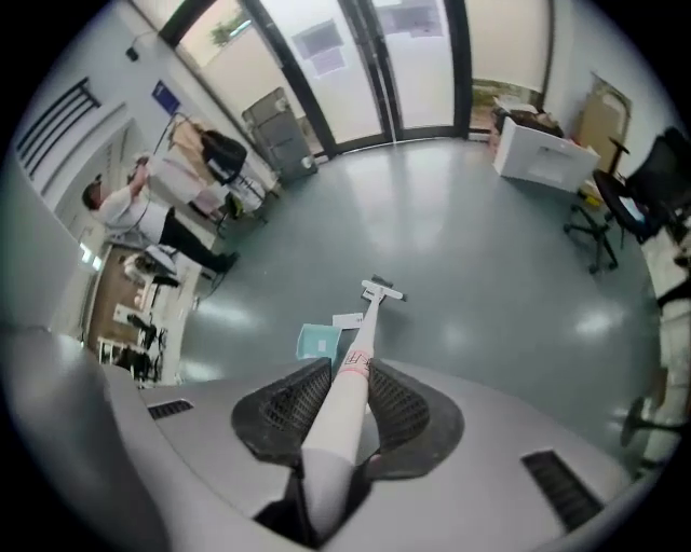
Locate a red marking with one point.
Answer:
[356,359]

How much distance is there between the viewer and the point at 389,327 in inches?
37.31

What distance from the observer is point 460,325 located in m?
0.815

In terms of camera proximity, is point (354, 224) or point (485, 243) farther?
point (354, 224)

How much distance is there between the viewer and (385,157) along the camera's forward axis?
1583mm

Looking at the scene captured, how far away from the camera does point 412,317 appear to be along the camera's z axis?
3.032ft

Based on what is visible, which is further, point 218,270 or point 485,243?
point 218,270

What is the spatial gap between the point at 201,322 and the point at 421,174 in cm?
300.1

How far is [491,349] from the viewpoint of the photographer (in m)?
0.699

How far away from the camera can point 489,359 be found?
2.246 ft

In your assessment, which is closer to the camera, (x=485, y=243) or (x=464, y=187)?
(x=485, y=243)

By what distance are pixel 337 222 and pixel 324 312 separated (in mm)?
794

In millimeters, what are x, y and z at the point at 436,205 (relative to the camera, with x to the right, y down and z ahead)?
(706, -588, 1151)

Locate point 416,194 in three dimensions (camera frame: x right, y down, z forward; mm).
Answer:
(581, -722, 1252)

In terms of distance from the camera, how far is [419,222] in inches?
45.05

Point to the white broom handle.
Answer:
[330,431]

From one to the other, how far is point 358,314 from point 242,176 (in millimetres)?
1927

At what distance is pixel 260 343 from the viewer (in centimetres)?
120.4

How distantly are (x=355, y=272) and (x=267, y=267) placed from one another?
0.916 m
